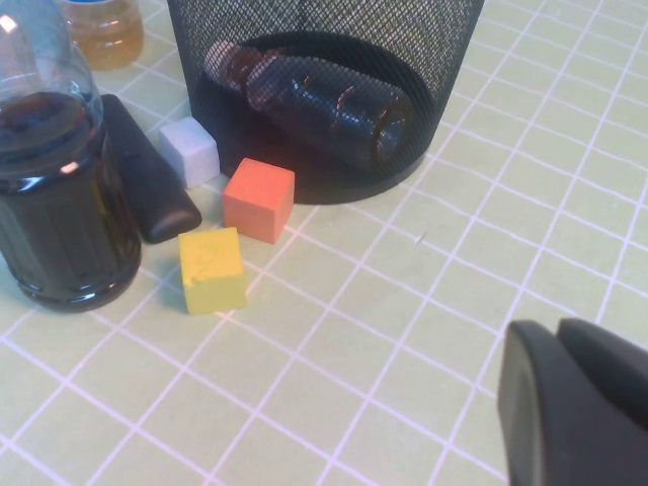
Query: I'd like the real length of the yellow cube at x=215, y=280, please.
Result: approx. 4.9 centimetres
Query: What's the actual width across the yellow cube at x=215, y=280?
Result: approx. 3.4 centimetres
Query: farther from camera: the yellow cube at x=215, y=280 or the small bottle at x=106, y=27?
Result: the small bottle
Query: Report the point-to-point distance between the orange cube at x=259, y=192 and the yellow cube at x=215, y=280.
Result: approx. 7.2 centimetres
